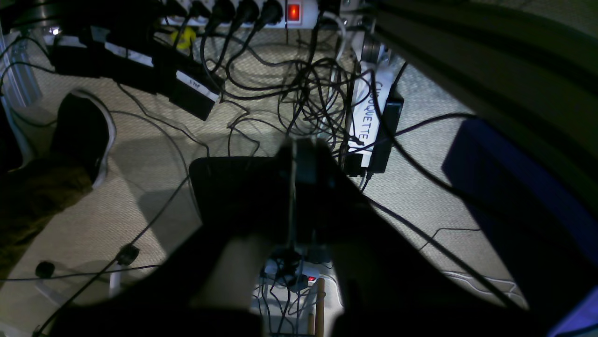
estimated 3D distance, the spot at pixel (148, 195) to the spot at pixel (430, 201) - 100.9cm.
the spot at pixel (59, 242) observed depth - 107.8cm.
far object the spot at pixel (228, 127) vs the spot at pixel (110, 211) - The spot at pixel (110, 211).
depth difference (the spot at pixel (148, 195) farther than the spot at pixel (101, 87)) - 20.3cm.
